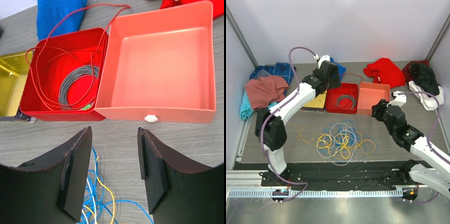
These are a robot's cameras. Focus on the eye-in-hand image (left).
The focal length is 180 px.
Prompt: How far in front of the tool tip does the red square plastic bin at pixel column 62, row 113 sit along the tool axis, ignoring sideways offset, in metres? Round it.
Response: Estimated 0.14 m.

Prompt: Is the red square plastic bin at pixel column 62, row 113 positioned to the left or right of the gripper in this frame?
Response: left

